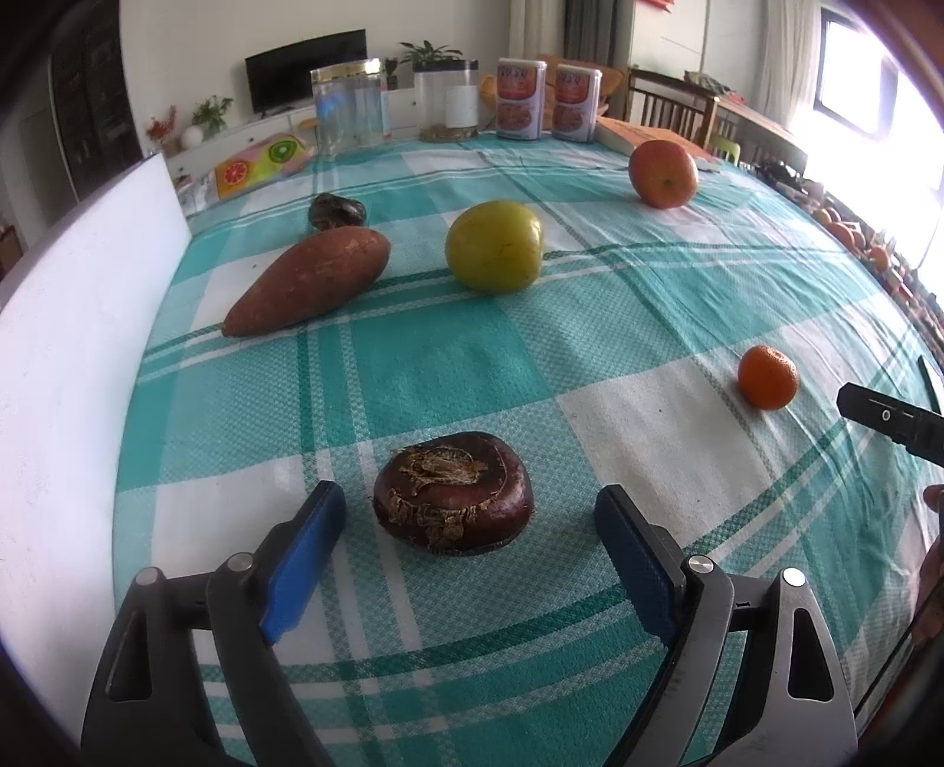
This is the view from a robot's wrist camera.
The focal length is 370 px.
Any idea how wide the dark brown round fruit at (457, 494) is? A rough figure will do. 43 millimeters
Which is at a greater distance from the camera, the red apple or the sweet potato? The red apple
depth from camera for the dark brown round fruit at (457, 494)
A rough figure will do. 91 millimeters
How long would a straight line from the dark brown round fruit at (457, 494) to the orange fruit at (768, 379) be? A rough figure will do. 146 millimeters
